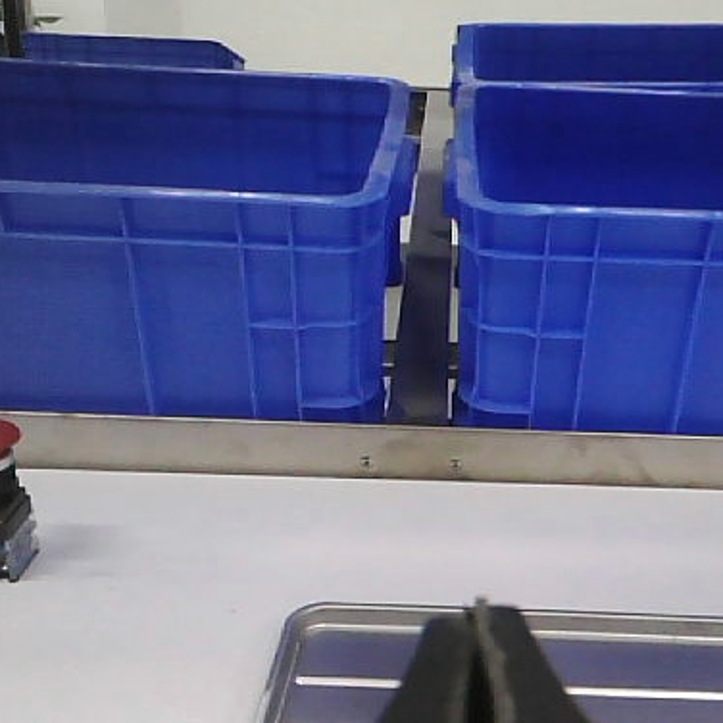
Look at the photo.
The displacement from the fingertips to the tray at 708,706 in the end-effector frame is 10.4 centimeters to the right, 18.9 centimeters down and 24.8 centimeters forward.
